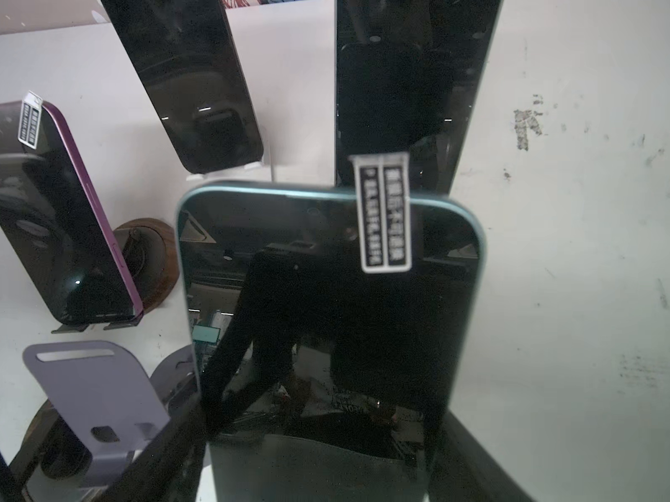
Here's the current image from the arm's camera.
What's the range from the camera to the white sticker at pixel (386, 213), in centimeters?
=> 6.1
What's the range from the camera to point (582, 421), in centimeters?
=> 19.7
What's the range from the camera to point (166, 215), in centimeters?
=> 27.4
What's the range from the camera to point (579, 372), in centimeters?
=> 20.7
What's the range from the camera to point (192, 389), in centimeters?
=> 20.3
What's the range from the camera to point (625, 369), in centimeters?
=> 20.6
